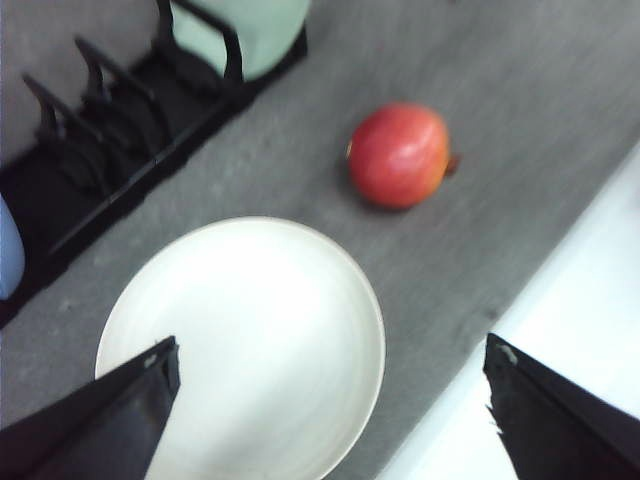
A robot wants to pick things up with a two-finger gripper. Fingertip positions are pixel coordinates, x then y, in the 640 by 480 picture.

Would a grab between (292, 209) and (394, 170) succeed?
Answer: No

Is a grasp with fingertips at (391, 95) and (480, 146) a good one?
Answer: No

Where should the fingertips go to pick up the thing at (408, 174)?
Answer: [[343, 151], [451, 167]]

